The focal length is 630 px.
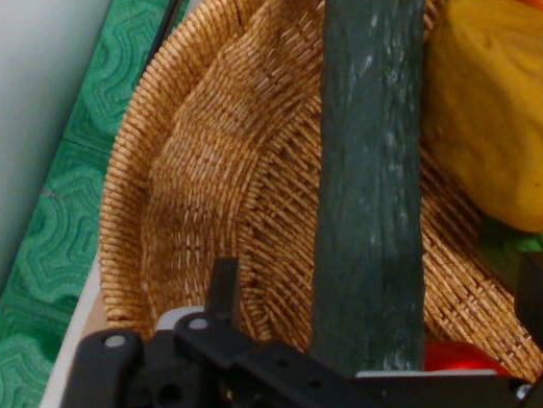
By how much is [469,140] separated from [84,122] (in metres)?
0.412

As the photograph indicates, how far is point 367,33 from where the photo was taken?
210 mm

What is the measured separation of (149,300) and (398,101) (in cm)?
12.3

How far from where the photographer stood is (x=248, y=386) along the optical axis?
11.6 cm

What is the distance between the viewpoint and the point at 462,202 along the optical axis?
294 millimetres

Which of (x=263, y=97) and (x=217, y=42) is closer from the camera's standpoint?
(x=217, y=42)

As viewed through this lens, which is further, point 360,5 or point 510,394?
point 360,5

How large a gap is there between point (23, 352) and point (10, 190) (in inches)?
5.29

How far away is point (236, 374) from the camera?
0.389 ft

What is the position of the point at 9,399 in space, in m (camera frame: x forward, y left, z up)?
(0.518, 0.212, -0.159)

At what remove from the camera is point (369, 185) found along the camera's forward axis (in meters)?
0.209

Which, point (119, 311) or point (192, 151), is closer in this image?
point (119, 311)

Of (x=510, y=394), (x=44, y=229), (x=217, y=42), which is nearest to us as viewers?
(x=510, y=394)

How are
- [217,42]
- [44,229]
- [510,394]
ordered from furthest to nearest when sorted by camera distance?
[44,229] → [217,42] → [510,394]

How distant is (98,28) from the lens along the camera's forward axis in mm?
572

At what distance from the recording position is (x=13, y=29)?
463 millimetres

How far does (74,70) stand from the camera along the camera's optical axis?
0.557m

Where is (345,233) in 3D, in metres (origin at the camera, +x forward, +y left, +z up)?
(0.209, -0.025, -0.010)

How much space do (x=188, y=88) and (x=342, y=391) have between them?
17.1cm

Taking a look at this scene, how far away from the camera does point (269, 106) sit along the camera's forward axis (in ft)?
0.955

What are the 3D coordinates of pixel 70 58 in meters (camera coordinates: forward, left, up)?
(0.545, 0.172, 0.125)

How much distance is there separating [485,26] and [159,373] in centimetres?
15.6

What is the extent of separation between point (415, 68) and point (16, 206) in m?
0.427
